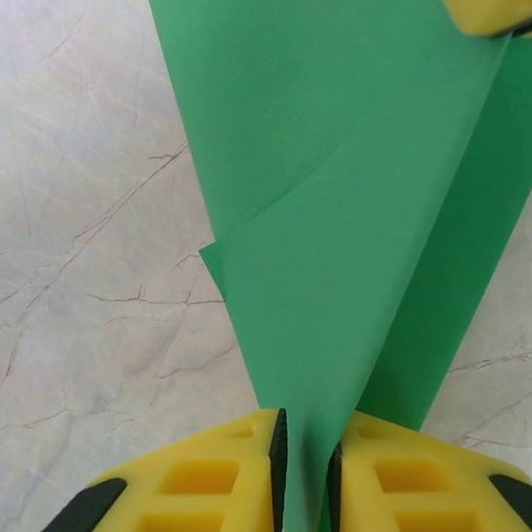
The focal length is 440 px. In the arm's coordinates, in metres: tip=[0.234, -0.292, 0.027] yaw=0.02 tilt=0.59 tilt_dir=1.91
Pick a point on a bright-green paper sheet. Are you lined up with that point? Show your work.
Bright-green paper sheet: pixel (370, 141)
Where the gripper would land: (305, 432)
Error right in the image ~ 0.015 m
Error up in the image ~ 0.066 m
Image right, in the arm's axes = (cos(yaw), sin(yaw)) = (cos(0.02), sin(0.02)) = (1.000, 0.020)
Image up, in the arm's axes = (-sin(yaw), cos(yaw)) = (-0.020, 1.000)
Move = error right * image right + error up * image up = 0.015 * (1.000, 0.020) + 0.066 * (-0.020, 1.000) = (0.014, 0.066) m
Target = tip + move = (0.234, -0.292) + (0.014, 0.066) = (0.248, -0.226) m
Distance to move = sqrt(0.014**2 + 0.066**2) = 0.067 m
Lined up (within 0.02 m)? 0.067 >= 0.02, so no
